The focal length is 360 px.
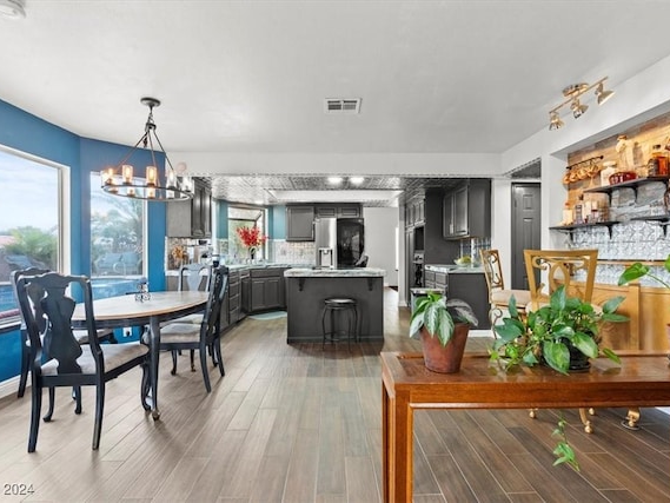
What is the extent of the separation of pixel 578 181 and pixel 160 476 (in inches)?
170

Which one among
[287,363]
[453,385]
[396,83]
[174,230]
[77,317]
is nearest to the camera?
[453,385]

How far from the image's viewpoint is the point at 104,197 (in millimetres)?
4383

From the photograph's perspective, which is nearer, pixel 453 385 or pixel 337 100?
pixel 453 385

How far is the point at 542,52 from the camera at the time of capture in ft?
7.67

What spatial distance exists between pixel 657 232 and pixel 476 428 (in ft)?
7.07

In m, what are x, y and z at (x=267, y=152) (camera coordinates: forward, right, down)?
(4.73, -0.88, -1.31)

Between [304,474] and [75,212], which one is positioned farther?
[75,212]

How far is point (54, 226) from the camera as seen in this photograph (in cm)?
386

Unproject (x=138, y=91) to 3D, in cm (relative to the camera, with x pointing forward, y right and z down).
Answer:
(296, -160, -131)

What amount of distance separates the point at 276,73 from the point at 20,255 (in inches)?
117

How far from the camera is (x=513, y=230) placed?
17.2 ft

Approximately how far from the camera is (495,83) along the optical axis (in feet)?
9.11

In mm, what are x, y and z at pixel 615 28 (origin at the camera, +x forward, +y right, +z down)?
(2081, 1674, -1328)

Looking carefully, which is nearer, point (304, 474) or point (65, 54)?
point (304, 474)

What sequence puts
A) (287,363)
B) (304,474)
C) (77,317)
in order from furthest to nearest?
(287,363) → (77,317) → (304,474)

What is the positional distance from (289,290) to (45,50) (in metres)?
3.18

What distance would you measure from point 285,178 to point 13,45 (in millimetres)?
2986

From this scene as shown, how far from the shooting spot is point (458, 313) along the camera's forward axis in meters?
1.30

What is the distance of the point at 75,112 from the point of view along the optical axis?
136 inches

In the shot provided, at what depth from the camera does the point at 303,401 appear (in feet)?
9.27

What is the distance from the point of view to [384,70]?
102 inches

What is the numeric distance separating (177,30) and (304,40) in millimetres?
753
